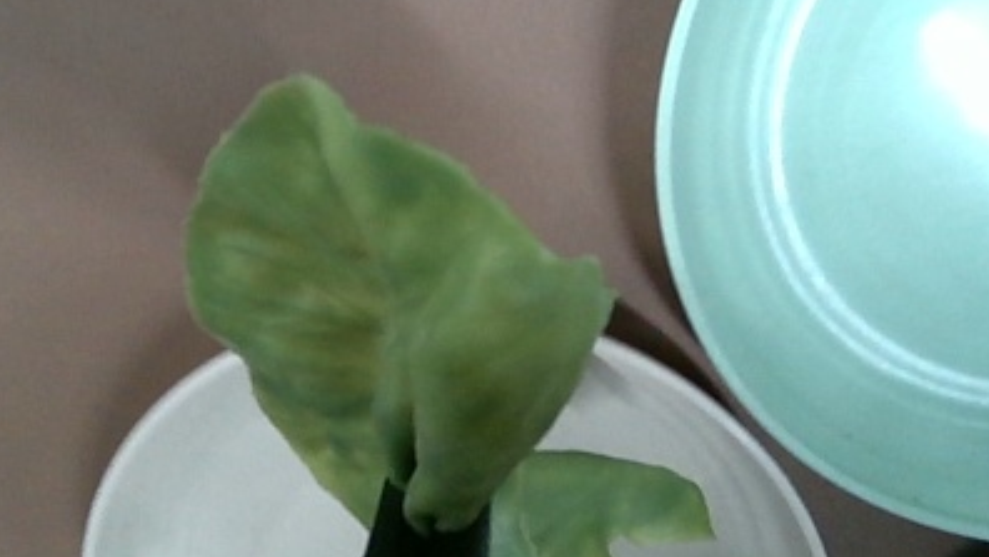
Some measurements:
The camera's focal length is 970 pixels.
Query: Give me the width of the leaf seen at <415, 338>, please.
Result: 6.3 cm
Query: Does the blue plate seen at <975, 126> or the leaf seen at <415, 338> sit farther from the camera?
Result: The blue plate
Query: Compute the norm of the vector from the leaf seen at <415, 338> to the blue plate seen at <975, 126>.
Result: 14.3 cm
